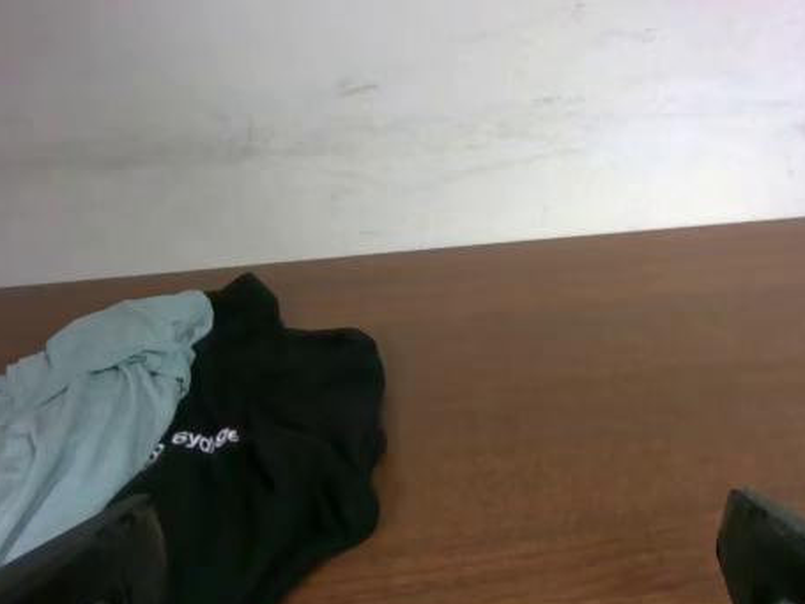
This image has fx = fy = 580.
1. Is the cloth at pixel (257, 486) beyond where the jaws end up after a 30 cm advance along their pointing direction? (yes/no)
no
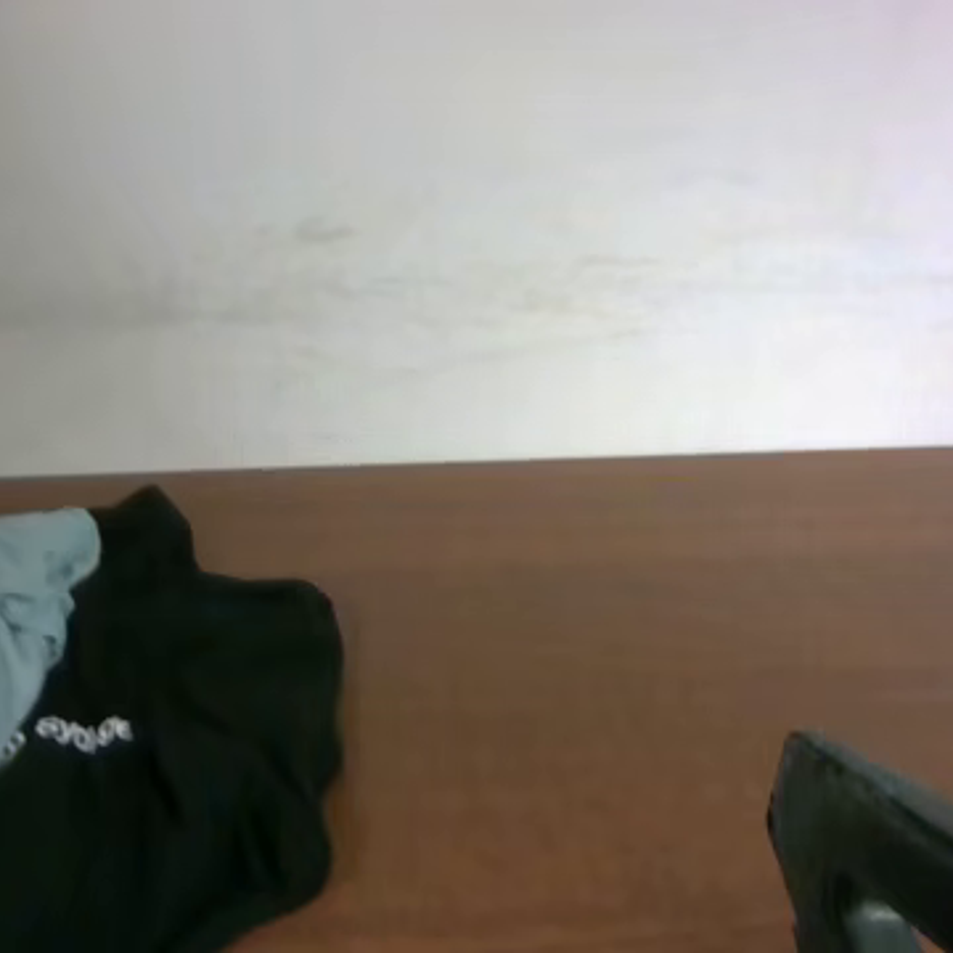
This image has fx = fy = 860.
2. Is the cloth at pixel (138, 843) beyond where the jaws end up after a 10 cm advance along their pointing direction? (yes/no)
yes
